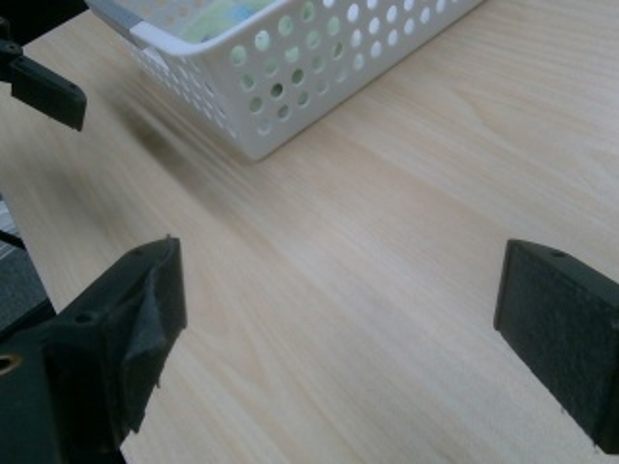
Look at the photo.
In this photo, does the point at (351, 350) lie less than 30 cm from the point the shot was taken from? Yep.
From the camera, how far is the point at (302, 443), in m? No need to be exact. 0.16 m.
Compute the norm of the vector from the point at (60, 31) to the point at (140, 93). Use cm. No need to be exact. 21 cm.
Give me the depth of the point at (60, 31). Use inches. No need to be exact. 18 in.
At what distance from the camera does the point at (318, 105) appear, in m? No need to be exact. 0.26 m.
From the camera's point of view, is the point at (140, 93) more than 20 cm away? Yep.
